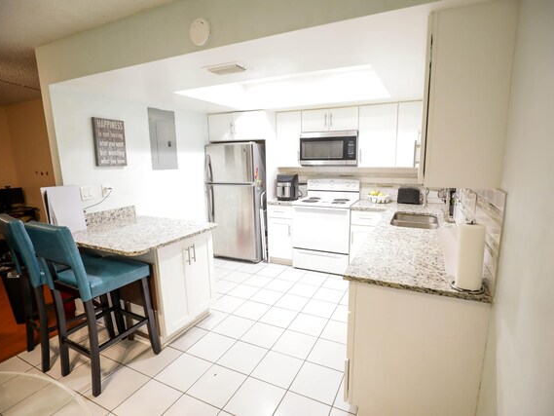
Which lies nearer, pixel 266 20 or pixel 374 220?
pixel 266 20

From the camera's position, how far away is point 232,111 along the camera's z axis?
3774 mm

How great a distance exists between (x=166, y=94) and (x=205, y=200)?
5.33ft

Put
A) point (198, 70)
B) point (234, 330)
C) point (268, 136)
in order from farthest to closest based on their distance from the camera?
point (268, 136) → point (234, 330) → point (198, 70)

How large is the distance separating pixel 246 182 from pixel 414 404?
9.27 ft

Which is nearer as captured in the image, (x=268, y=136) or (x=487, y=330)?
(x=487, y=330)

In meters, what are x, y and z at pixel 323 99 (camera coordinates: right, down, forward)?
(0.55, -1.26, 3.27)

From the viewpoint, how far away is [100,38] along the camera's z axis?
6.36 ft

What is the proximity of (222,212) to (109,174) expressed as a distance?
1.49m

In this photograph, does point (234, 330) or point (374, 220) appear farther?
point (374, 220)

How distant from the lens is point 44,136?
448cm

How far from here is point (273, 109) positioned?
3603mm

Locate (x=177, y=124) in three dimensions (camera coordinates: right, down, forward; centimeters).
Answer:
(-121, -103, 351)

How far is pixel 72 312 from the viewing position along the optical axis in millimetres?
2727

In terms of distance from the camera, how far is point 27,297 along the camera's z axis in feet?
7.10

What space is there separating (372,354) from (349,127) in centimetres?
261

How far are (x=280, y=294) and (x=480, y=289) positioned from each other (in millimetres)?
2068

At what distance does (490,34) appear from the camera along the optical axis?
1.10m

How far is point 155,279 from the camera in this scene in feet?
6.95

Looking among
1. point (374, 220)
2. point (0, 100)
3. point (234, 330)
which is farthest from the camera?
point (0, 100)

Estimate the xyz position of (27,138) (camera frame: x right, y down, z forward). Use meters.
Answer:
(-3.99, -1.11, 4.71)

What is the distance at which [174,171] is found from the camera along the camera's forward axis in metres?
3.51

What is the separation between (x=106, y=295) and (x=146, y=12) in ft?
6.77
